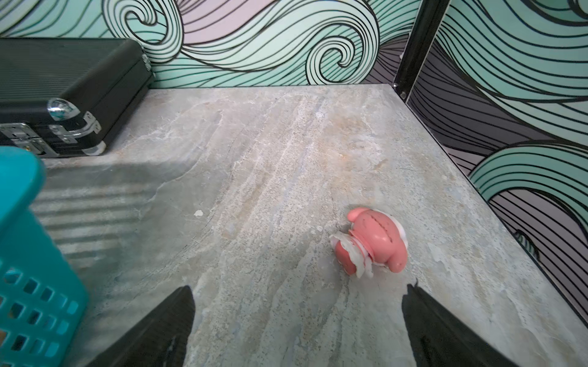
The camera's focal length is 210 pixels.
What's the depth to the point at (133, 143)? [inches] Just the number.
10.7

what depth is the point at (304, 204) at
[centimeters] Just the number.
22.8

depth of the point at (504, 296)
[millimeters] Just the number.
179

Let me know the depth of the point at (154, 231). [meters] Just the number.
0.197

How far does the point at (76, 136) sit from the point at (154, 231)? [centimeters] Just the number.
15.3

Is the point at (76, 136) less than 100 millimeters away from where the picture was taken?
no

